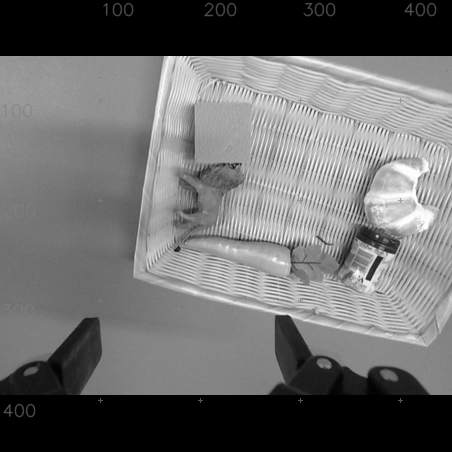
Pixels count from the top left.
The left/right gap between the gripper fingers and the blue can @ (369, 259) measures 211 mm to the right.
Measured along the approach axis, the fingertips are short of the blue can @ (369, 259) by 196 mm.
